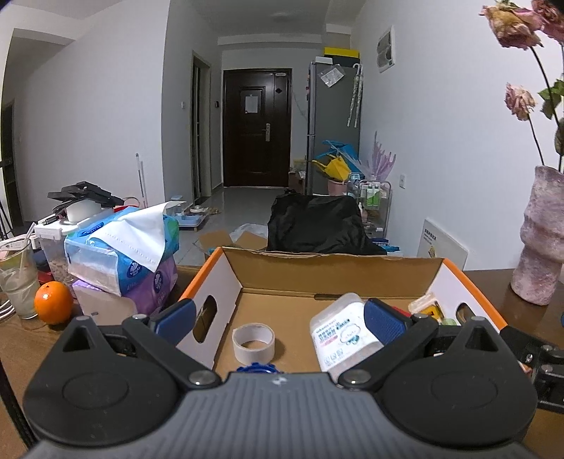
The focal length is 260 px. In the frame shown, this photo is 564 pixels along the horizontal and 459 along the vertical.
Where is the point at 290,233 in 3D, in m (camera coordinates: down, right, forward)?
(-0.009, 0.050, 1.380)

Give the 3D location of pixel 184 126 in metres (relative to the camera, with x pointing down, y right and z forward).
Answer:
(-1.304, -1.155, 2.816)

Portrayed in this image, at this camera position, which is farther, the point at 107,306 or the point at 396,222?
the point at 396,222

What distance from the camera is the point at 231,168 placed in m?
4.572

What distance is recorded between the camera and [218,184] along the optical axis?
4491 millimetres

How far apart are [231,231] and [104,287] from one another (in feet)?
8.001

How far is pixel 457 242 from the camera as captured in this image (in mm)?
971

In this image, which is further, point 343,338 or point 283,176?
point 283,176

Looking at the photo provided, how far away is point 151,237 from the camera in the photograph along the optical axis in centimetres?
29.2

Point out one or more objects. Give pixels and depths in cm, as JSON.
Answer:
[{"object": "white wipes container", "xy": [344, 334], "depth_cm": 22.7}, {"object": "tape roll", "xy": [254, 341], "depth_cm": 27.8}]

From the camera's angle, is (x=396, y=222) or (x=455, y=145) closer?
(x=455, y=145)

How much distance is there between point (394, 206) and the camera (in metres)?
1.752

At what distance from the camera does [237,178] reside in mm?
4636

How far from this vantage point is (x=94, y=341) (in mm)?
66

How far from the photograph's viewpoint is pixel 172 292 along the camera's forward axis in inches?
14.63

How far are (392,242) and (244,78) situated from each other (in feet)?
12.491

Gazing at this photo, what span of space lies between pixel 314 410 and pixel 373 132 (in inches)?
99.17

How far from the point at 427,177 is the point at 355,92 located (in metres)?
1.720
